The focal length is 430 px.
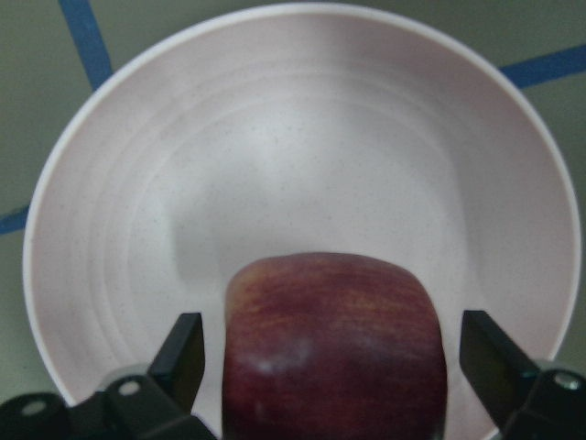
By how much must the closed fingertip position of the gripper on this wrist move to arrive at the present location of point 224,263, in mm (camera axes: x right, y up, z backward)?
(-42, 21, -12)

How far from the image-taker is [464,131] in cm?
15.3

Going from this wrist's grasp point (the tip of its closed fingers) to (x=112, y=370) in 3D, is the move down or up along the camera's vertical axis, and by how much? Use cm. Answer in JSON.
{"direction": "down", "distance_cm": 2.1}

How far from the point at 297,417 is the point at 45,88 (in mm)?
139

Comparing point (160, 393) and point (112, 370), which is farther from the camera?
point (112, 370)

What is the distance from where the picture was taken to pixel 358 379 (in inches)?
4.50

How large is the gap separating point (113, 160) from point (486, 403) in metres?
0.140

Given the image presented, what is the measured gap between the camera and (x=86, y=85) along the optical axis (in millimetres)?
152

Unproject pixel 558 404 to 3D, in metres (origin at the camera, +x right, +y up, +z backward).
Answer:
(0.055, -0.040, -0.091)

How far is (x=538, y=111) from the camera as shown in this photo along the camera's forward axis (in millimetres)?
167

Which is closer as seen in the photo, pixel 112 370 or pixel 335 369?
pixel 335 369

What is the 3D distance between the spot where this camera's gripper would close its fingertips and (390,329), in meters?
0.042

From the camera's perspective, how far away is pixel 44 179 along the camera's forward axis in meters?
0.133

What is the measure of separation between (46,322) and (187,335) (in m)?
0.060

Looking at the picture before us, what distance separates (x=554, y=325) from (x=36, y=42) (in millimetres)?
214

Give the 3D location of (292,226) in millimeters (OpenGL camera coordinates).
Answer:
(-3, -3, -169)

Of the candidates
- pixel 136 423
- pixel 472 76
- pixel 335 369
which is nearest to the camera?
pixel 136 423

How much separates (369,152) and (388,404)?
89 millimetres

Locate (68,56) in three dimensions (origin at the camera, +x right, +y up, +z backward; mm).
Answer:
(-81, 57, -149)

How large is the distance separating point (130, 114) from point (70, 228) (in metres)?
0.045

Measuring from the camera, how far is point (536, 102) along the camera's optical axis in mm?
166

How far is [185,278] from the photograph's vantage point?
0.170 meters

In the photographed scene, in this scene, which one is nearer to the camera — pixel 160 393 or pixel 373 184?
pixel 160 393

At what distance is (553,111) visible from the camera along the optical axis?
16.8cm

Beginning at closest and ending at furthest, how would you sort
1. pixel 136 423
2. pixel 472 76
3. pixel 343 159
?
1. pixel 136 423
2. pixel 472 76
3. pixel 343 159

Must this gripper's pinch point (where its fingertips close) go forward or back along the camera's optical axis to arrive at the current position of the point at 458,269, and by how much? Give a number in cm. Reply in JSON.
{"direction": "forward", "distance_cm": 2.0}

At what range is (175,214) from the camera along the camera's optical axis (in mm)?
163
